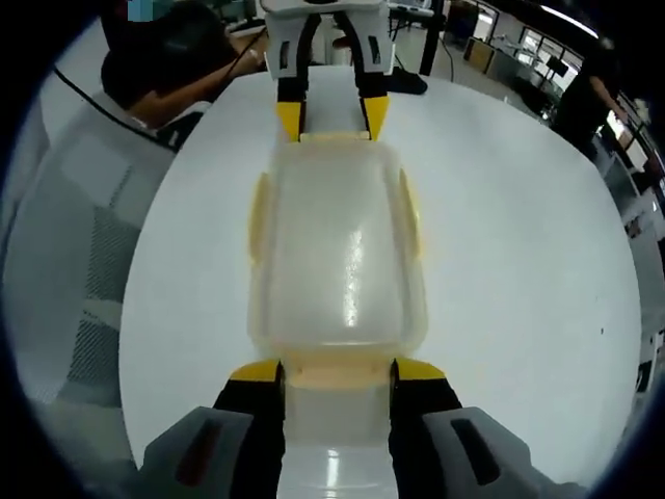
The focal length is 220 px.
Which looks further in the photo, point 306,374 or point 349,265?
point 349,265

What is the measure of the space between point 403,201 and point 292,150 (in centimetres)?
11.1

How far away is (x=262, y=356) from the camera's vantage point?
4.82 inches

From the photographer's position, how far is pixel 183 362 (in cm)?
12.0

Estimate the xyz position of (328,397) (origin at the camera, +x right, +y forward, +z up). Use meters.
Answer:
(-0.004, 0.117, -0.088)

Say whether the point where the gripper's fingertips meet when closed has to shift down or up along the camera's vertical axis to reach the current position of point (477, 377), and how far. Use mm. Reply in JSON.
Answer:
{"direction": "down", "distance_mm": 34}

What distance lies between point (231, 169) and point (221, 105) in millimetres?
177

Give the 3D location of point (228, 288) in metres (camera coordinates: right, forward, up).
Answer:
(-0.077, 0.144, -0.024)

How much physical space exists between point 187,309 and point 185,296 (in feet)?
0.03

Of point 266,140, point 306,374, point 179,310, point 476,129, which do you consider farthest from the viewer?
point 476,129

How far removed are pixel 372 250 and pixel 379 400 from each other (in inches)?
3.90

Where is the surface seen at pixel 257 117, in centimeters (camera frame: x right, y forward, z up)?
(-9.8, 22.4, 17.2)

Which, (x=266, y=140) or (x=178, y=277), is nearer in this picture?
(x=178, y=277)

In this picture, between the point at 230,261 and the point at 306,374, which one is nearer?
the point at 306,374

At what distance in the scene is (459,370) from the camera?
0.397 ft

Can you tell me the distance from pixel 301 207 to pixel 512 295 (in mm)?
188

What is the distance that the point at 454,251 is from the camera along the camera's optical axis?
0.15 m

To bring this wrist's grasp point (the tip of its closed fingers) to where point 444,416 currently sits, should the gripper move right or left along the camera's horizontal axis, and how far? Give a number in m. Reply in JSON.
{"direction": "right", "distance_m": 0.025}

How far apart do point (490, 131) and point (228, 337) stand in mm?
405

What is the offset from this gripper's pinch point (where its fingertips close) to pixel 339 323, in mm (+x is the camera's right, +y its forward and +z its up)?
(-9, -5, 16)

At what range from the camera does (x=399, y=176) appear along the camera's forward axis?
0.588 feet

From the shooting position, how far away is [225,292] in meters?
0.14

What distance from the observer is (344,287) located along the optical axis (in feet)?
0.43

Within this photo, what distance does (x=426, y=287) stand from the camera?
0.14m

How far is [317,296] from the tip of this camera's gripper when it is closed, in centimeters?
3.8

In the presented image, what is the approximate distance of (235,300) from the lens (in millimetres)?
140

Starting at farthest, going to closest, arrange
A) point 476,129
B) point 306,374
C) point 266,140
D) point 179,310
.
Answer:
point 476,129
point 266,140
point 179,310
point 306,374
